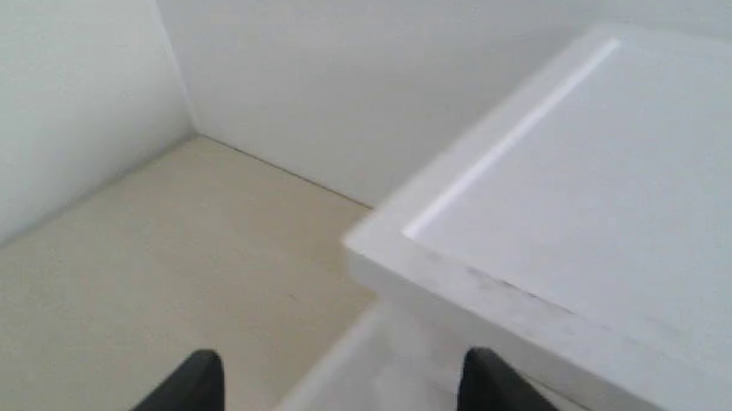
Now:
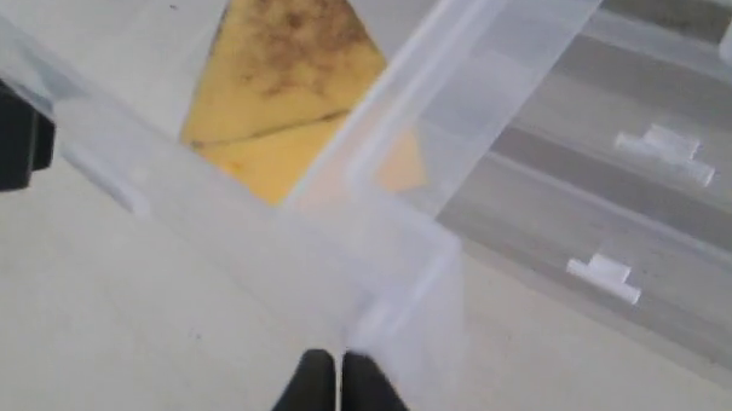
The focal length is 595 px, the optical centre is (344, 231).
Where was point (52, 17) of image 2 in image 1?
[174, 324]
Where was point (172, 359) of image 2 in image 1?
out of view
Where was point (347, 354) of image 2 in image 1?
on the gripper
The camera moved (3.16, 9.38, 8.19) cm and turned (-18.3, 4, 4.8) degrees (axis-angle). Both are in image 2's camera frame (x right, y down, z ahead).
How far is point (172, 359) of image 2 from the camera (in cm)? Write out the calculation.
Match in image 1: out of view, so can't triangulate
Estimated depth: about 30.2 cm
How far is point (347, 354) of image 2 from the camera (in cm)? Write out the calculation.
Match in image 1: it moves with the camera, so can't triangulate
Estimated depth: about 11.2 cm
